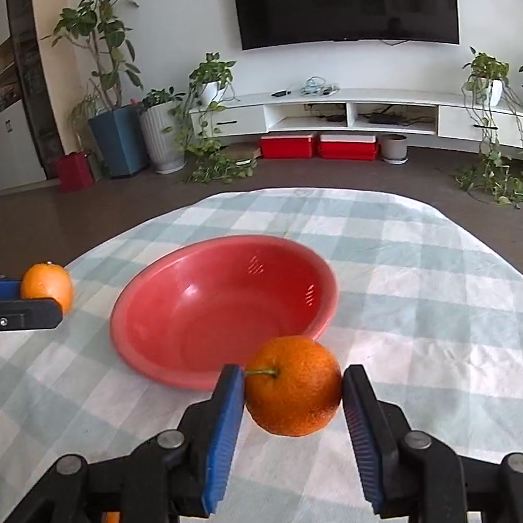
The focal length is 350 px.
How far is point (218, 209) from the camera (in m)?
0.556
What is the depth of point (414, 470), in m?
0.068
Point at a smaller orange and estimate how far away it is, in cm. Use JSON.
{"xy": [293, 385], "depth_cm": 11.3}
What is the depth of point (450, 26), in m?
1.437
